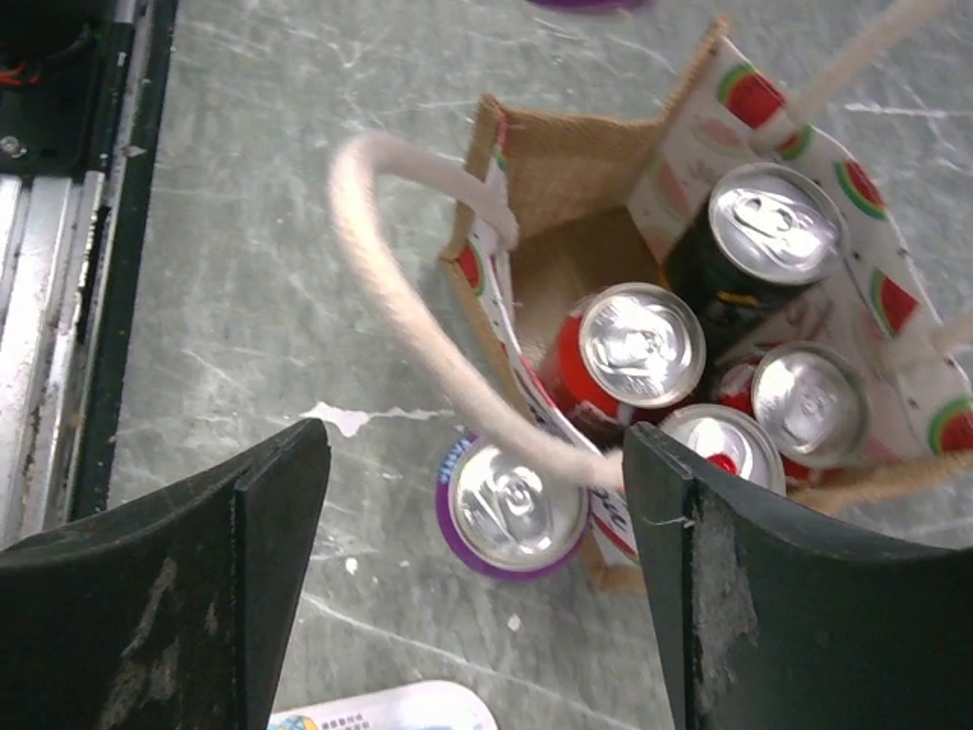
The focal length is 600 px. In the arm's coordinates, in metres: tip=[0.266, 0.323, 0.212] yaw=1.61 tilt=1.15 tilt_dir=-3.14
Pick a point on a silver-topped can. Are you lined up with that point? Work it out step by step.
Silver-topped can: pixel (511, 525)
Where the gripper would land, going straight down: (485, 428)
Gap right in the image ≈ 0.016 m
Gap up in the image ≈ -0.024 m
Image right, in the arm's axes = (cos(yaw), sin(yaw)) = (cos(1.61), sin(1.61)) = (-0.039, 0.999)
Image up, in the arm's axes = (-sin(yaw), cos(yaw)) = (-0.999, -0.039)
Move = gap right · image right + gap up · image up = 0.016 · (-0.039, 0.999) + (-0.024) · (-0.999, -0.039) = (0.023, 0.017) m
Goal = tip + move = (0.266, 0.323) + (0.023, 0.017) = (0.289, 0.340) m
Length of the move = √(0.023² + 0.017²) = 0.029 m
Lined up (within 0.02 m)? 0.029 ≥ 0.02, so no
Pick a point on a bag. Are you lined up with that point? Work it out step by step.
Bag: pixel (583, 204)
Where the gripper would land, going straight down: (485, 428)
Gap right in the image ≈ 0.057 m
Gap up in the image ≈ 0.138 m
Image right, in the arm's axes = (cos(yaw), sin(yaw)) = (cos(1.61), sin(1.61)) = (-0.039, 0.999)
Image up, in the arm's axes = (-sin(yaw), cos(yaw)) = (-0.999, -0.039)
Move = gap right · image right + gap up · image up = 0.057 · (-0.039, 0.999) + 0.138 · (-0.999, -0.039) = (-0.140, 0.052) m
Goal = tip + move = (0.266, 0.323) + (-0.140, 0.052) = (0.126, 0.375) m
Length of the move = √((-0.140)² + 0.052²) = 0.149 m
Lined up (within 0.02 m)? 0.149 ≥ 0.02, so no
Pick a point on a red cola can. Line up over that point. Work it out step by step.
Red cola can: pixel (801, 391)
Where the gripper would land, going straight down: (485, 428)
Gap right in the image ≈ 0.140 m
Gap up in the image ≈ 0.032 m
Image right, in the arm's axes = (cos(yaw), sin(yaw)) = (cos(1.61), sin(1.61)) = (-0.039, 0.999)
Image up, in the arm's axes = (-sin(yaw), cos(yaw)) = (-0.999, -0.039)
Move = gap right · image right + gap up · image up = 0.140 · (-0.039, 0.999) + 0.032 · (-0.999, -0.039) = (-0.037, 0.139) m
Goal = tip + move = (0.266, 0.323) + (-0.037, 0.139) = (0.229, 0.462) m
Length of the move = √((-0.037)² + 0.139²) = 0.144 m
Already lined up (within 0.02 m)? 0.144 ≥ 0.02, so no
